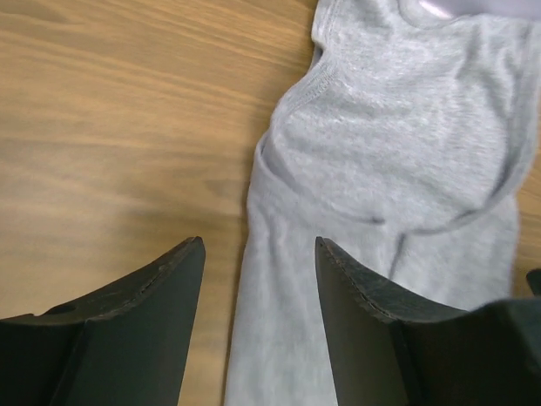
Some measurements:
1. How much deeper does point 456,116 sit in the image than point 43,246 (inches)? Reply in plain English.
The distance from the camera to point 456,116 exceeds that to point 43,246 by 2.9 inches.
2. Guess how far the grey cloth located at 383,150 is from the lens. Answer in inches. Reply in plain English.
The grey cloth located at 383,150 appears at a camera distance of 9.1 inches.
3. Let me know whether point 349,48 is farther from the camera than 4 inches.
Yes.
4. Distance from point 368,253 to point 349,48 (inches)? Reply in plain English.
The distance of point 349,48 from point 368,253 is about 5.4 inches.
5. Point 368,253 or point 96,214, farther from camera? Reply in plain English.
Of the two, point 368,253 and point 96,214, the farther is point 368,253.
